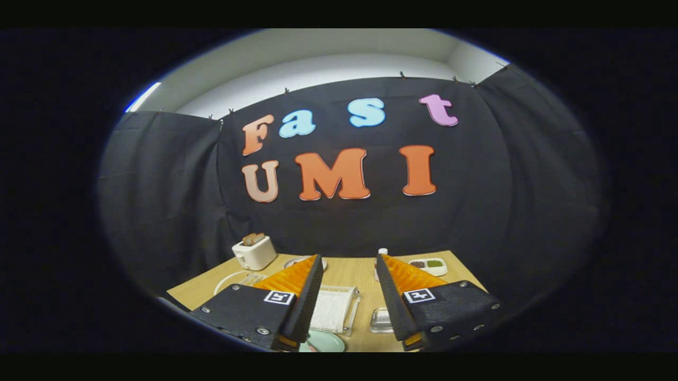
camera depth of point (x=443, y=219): 617 mm
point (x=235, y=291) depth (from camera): 60 mm
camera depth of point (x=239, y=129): 746 mm
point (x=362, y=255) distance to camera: 708 mm
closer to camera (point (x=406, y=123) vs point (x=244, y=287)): point (x=244, y=287)
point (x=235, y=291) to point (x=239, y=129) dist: 979 mm
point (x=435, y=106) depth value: 551 mm
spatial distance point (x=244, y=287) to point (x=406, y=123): 716 mm
